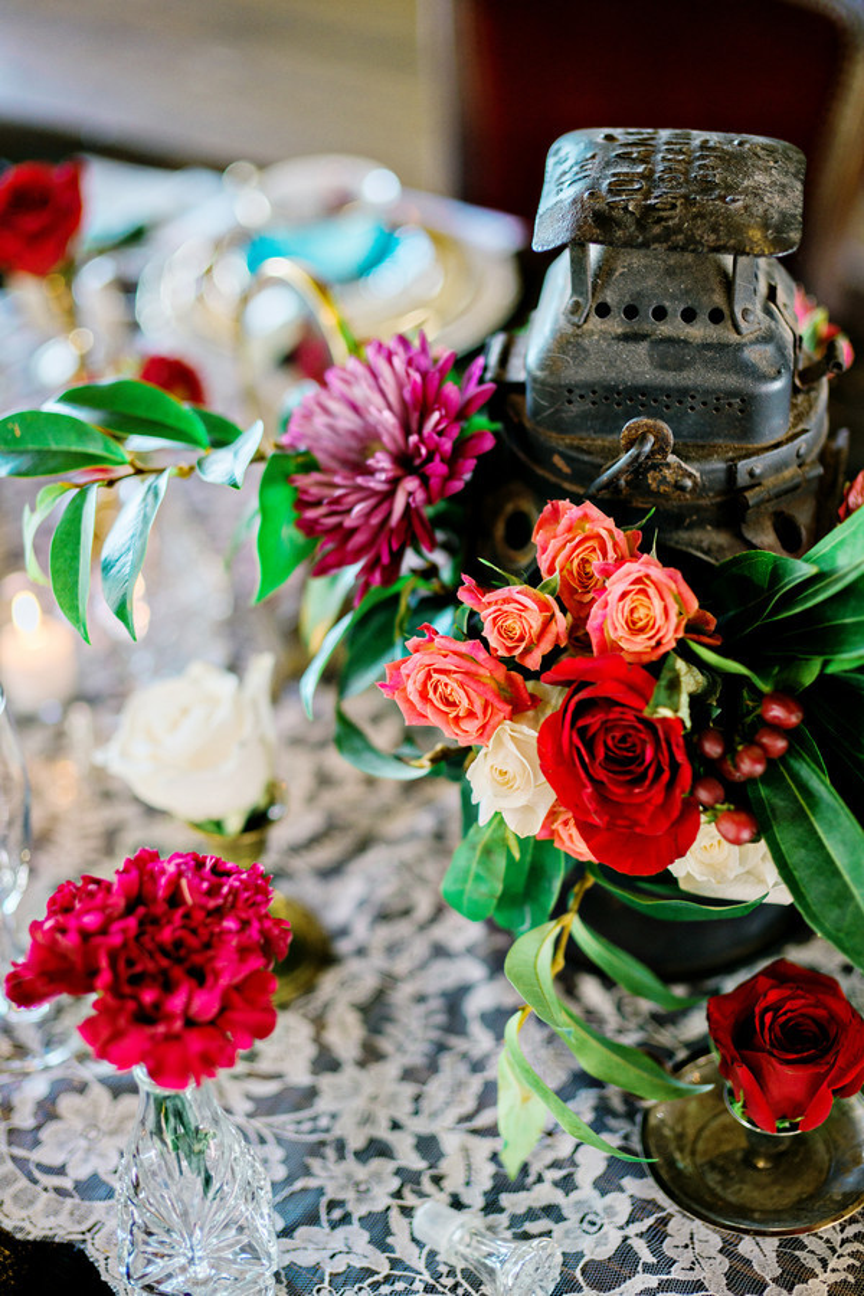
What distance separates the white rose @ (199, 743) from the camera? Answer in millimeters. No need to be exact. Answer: 697 mm
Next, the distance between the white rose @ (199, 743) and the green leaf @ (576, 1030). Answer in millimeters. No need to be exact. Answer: 191 mm
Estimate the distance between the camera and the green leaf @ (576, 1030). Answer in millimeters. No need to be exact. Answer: 635 mm
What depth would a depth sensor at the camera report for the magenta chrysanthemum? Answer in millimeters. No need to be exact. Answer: 643 mm
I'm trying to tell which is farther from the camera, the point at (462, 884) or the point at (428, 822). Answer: the point at (428, 822)
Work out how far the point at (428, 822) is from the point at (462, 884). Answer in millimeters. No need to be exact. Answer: 180 mm
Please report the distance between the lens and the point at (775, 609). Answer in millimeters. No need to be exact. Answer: 597 mm
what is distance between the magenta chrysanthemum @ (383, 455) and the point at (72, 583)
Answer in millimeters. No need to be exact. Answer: 129 mm
